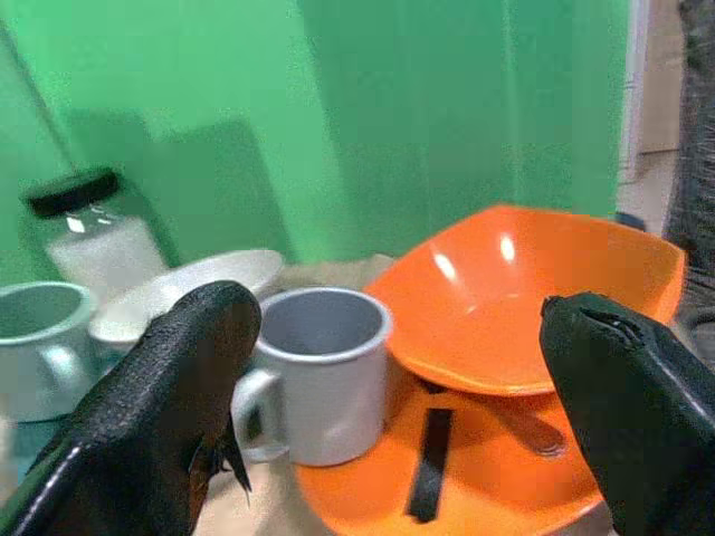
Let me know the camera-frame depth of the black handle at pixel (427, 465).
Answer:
Approx. 25.6 centimeters.
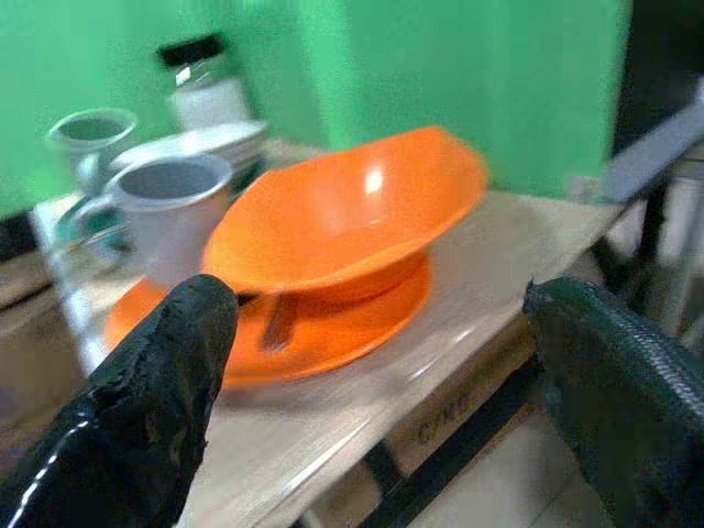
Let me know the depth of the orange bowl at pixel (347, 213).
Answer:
Approx. 35.0 centimeters.
